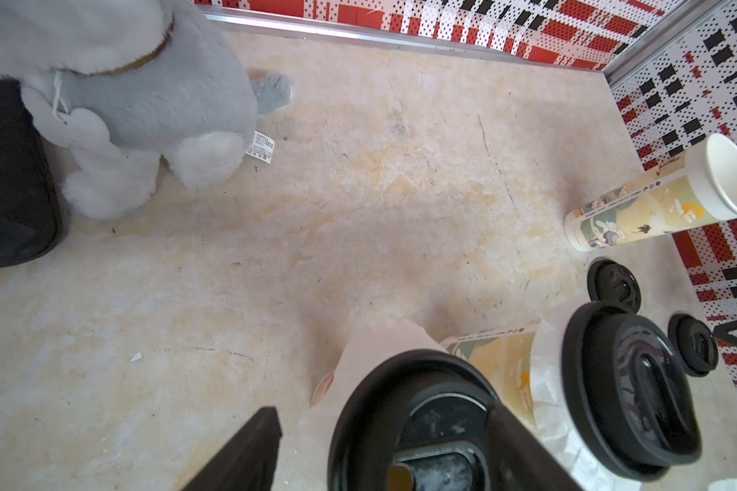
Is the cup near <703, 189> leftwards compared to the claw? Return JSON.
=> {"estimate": false}
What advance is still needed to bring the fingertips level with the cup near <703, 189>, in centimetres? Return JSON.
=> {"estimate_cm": 22.8}
